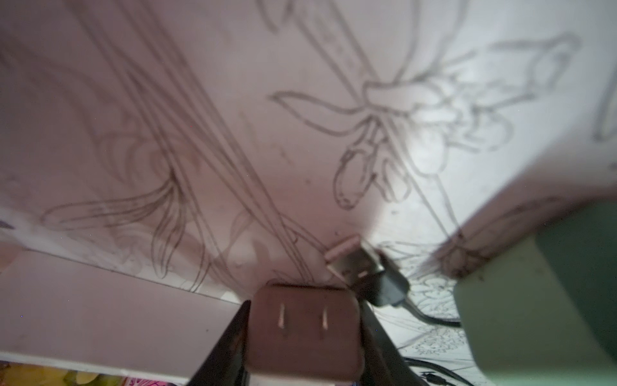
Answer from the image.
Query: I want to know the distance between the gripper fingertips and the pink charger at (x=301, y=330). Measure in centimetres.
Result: 2.0 centimetres.
